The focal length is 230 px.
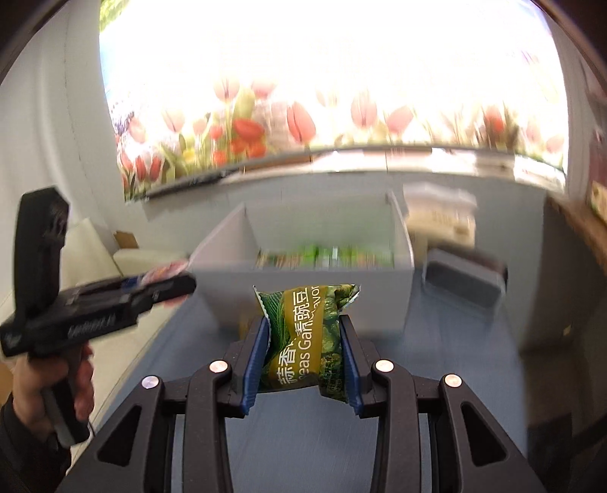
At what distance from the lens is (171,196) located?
0.734m

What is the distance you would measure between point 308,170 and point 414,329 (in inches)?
17.48

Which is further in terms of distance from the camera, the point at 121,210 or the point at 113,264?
the point at 113,264

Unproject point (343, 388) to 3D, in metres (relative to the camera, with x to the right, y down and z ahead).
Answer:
(0.019, 0.055, 0.089)

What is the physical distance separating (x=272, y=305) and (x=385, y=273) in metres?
0.151

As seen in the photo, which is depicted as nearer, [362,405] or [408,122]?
[362,405]

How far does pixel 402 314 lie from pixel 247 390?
0.242 m

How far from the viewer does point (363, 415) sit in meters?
0.062

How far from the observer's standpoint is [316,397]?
0.771 feet

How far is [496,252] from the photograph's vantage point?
18.48 inches

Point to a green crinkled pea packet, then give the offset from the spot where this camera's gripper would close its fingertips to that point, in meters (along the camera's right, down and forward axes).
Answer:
(309, 338), offset (0.004, -0.003, -0.030)

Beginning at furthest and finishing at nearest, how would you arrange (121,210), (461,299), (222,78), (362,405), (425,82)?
(121,210) → (222,78) → (425,82) → (461,299) → (362,405)

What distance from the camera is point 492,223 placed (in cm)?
43.9

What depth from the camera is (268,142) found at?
50.5 cm

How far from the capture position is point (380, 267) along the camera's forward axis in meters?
0.228

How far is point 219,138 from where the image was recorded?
20.43 inches

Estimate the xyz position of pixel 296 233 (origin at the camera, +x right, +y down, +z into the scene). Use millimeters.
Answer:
(-6, -57, 461)

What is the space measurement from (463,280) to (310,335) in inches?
11.27
